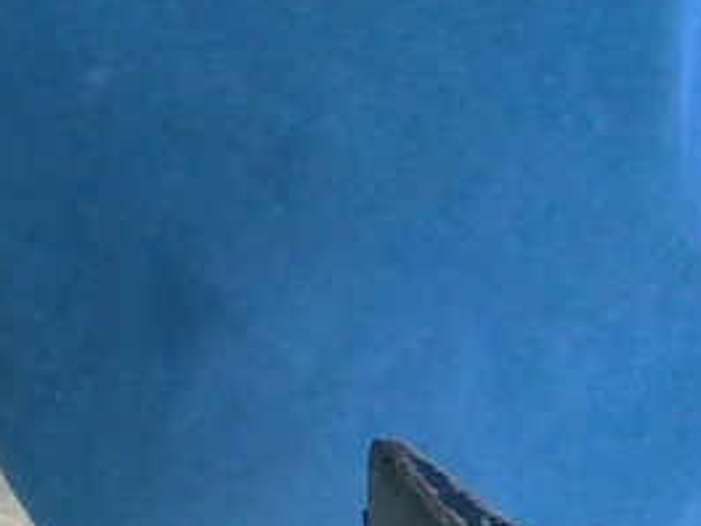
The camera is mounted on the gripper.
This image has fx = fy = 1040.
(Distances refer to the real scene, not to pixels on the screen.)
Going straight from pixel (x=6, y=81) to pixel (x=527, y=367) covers 16 centimeters.
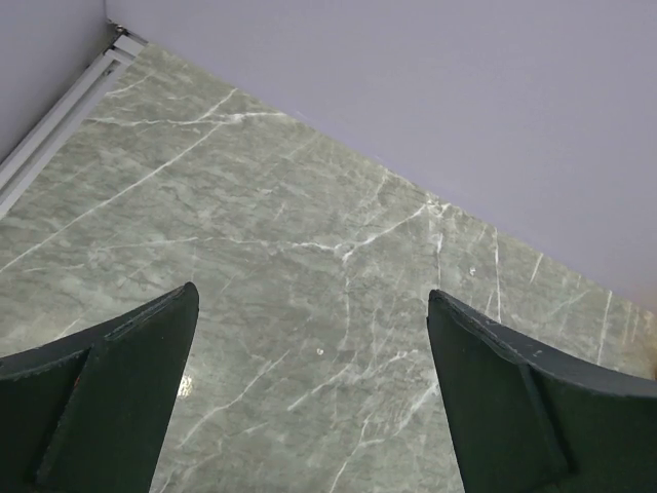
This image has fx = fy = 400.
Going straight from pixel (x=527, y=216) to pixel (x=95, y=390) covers 59 centimeters.
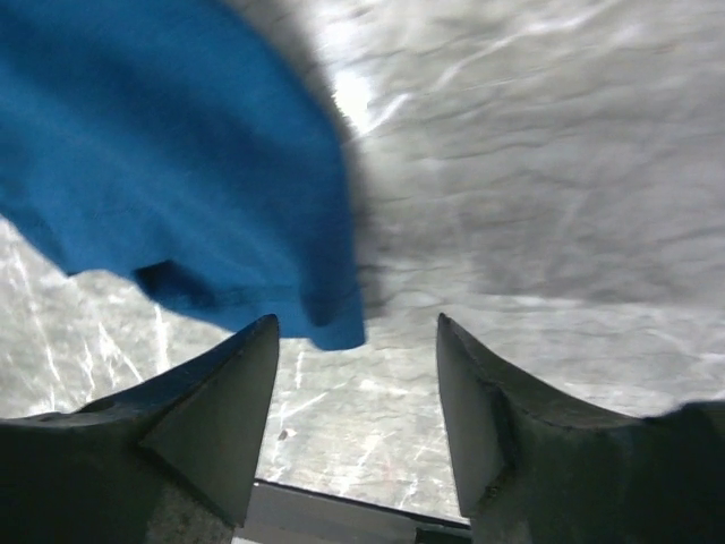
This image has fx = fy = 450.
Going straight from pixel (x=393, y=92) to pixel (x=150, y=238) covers 11 centimeters.
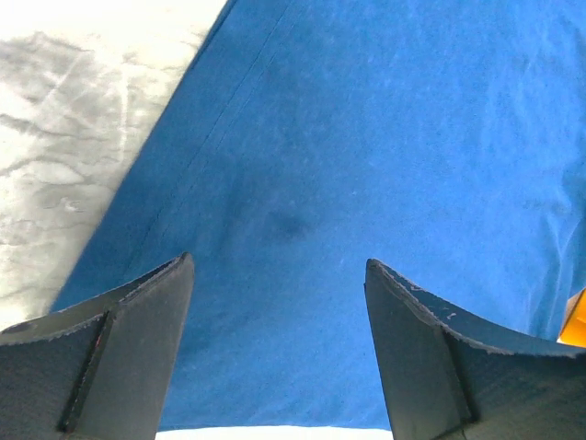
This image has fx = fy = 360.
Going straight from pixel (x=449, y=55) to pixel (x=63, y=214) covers 23 centimeters.
